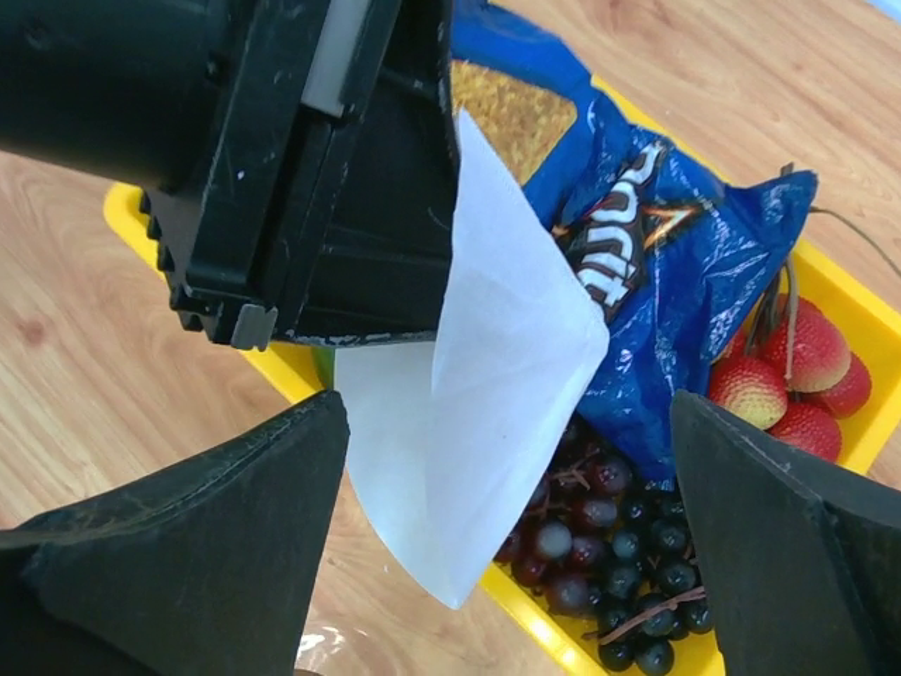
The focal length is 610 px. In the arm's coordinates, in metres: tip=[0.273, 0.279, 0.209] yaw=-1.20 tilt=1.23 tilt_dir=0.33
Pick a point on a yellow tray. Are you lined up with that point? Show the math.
Yellow tray: at (893, 348)
Spot straight below the gripper: (466, 489)
Gap right in the image ≈ 0.223 m
Gap up in the image ≈ 0.067 m
Image right, in the arm's axes = (cos(yaw), sin(yaw)) = (cos(-1.20), sin(-1.20)) = (0.362, -0.932)
Image up, in the arm's axes = (-sin(yaw), cos(yaw)) = (0.932, 0.362)
Move = gap right × image right + gap up × image up = 0.223 × (0.362, -0.932) + 0.067 × (0.932, 0.362) = (0.143, -0.184) m
Target = tip + move = (0.273, 0.279) + (0.143, -0.184) = (0.416, 0.095) m
Length of the move = √(0.143² + (-0.184)²) = 0.233 m
Lined up (within 0.02 m)? 0.233 ≥ 0.02, so no
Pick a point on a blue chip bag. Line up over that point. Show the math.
Blue chip bag: at (677, 240)
Spot straight below the gripper: (466, 489)
Gap right in the image ≈ 0.097 m
Gap up in the image ≈ 0.108 m
Image right, in the arm's axes = (cos(yaw), sin(yaw)) = (cos(-1.20), sin(-1.20)) = (0.362, -0.932)
Image up, in the arm's axes = (-sin(yaw), cos(yaw)) = (0.932, 0.362)
Move = gap right × image right + gap up × image up = 0.097 × (0.362, -0.932) + 0.108 × (0.932, 0.362) = (0.136, -0.051) m
Target = tip + move = (0.273, 0.279) + (0.136, -0.051) = (0.409, 0.228) m
Length of the move = √(0.136² + (-0.051)²) = 0.145 m
Lined up before the move (within 0.02 m)? 0.145 ≥ 0.02, so no
